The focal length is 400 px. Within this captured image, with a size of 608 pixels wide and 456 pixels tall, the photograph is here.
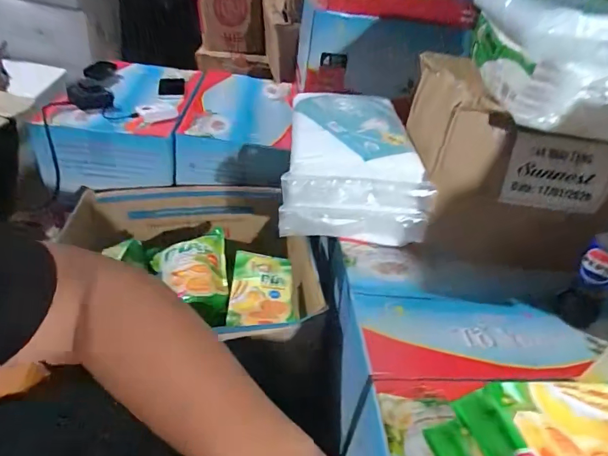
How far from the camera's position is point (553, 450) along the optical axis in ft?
0.981

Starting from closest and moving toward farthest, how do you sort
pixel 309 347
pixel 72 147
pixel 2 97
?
pixel 309 347 → pixel 72 147 → pixel 2 97

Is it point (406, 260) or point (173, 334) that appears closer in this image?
point (173, 334)

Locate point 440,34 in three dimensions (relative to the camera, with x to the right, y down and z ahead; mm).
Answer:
(379, -536, 1120)

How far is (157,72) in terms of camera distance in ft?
3.678

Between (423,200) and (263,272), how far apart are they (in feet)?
1.049

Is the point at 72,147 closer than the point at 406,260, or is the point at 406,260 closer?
the point at 406,260

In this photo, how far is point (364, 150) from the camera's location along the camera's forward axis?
0.639 m

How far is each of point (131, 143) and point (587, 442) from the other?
0.876 metres

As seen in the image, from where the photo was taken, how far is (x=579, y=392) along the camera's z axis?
336 millimetres

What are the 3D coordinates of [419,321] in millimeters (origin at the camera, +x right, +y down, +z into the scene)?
(164, 134, 574)

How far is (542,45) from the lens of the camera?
0.523 metres

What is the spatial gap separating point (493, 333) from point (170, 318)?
45.7 centimetres

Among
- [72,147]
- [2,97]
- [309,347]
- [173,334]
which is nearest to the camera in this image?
[173,334]

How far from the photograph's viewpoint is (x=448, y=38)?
1117mm

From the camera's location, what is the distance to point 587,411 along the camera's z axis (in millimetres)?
328

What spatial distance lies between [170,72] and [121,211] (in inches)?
19.79

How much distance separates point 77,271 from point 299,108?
21.82 inches

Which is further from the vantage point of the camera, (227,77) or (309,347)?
(227,77)

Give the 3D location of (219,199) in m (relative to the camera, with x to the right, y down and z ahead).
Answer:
(-0.188, -0.064, 0.896)

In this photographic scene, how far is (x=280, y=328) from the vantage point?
59.1 cm

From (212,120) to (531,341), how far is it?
0.770 meters

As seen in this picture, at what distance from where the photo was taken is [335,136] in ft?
2.176
